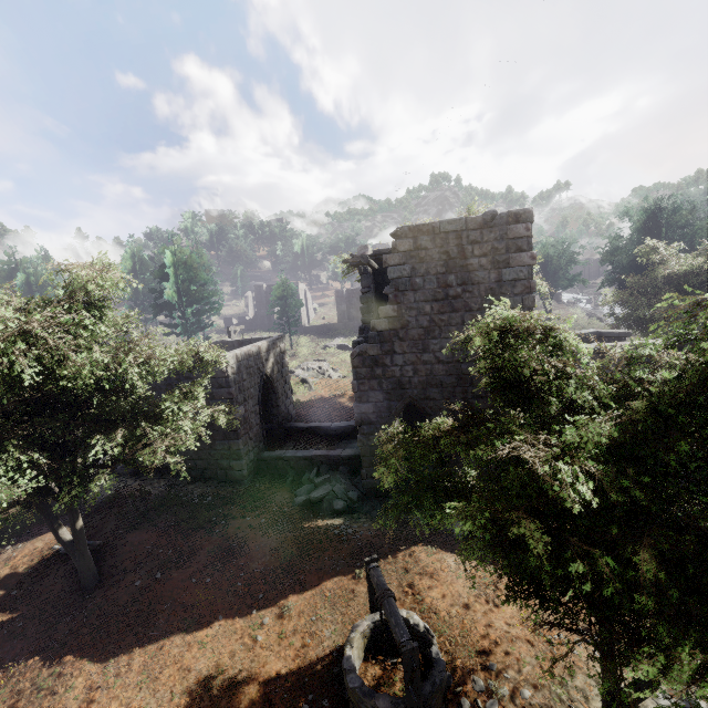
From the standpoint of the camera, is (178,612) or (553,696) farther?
(178,612)

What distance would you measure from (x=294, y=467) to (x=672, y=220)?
111 ft

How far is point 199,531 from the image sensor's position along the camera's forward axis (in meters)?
11.2

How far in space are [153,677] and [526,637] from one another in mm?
7807

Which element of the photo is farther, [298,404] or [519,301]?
[298,404]

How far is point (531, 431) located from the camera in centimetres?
456

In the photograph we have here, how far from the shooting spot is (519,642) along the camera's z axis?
7.36 metres

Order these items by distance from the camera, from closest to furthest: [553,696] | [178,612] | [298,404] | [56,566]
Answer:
[553,696]
[178,612]
[56,566]
[298,404]

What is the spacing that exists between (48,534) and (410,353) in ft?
43.8

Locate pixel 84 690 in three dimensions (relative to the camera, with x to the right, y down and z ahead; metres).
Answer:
(-5.31, 6.65, 6.98)

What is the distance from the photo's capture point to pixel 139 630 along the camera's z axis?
815cm

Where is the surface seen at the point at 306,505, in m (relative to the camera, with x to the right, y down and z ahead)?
(-1.73, 5.55, 13.01)

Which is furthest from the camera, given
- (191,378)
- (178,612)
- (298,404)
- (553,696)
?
(298,404)

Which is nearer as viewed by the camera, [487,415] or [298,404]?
[487,415]

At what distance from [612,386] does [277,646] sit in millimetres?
8547

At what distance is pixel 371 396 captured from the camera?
12500mm

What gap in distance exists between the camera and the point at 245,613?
8.55m

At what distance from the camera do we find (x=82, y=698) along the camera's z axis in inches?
271

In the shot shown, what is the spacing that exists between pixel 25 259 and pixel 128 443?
44986mm

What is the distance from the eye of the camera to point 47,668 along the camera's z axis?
24.6 ft

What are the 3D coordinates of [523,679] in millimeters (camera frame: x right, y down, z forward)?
(3240, 6216, 6754)

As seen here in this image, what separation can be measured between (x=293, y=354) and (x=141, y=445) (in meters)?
27.8

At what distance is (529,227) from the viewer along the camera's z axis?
10.6 metres
